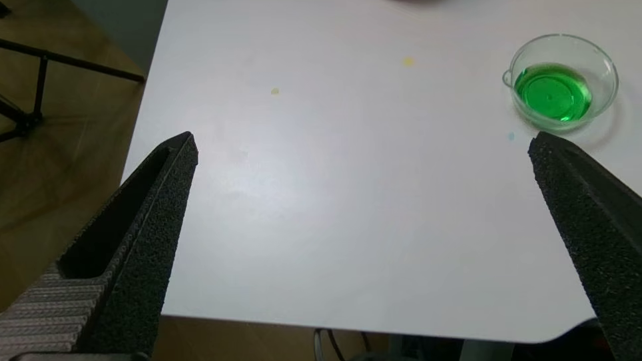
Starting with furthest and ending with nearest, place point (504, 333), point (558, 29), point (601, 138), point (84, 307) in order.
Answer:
point (558, 29), point (601, 138), point (504, 333), point (84, 307)

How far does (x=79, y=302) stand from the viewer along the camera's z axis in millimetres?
73

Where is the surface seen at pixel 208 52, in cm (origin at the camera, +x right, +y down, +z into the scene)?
(-12.7, -14.5, 48.2)

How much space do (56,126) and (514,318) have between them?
5.172 feet

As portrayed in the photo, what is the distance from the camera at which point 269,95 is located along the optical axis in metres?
0.452

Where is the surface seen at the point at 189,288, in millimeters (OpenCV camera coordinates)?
(-121, 99, 403)

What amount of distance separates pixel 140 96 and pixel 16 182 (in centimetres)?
48.4

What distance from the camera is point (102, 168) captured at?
1.398m

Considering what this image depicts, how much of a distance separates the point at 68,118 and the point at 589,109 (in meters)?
1.567

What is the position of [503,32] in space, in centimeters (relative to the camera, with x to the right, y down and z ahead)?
(18.8, -15.3, 43.1)

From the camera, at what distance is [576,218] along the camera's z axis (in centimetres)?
10.1

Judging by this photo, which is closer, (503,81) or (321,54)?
(503,81)

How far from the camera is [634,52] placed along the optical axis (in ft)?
1.315

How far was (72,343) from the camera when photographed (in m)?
0.067

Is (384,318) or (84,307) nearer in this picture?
(84,307)

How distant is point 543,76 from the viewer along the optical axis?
15.91 inches

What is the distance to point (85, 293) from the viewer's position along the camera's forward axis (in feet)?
0.245

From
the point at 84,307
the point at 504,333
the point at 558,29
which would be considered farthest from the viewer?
the point at 558,29

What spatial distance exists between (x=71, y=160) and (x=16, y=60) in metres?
0.550

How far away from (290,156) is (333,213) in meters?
0.073

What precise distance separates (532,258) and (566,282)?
1.21 inches

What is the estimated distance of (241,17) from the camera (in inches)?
19.30

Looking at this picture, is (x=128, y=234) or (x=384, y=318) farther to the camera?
(x=384, y=318)
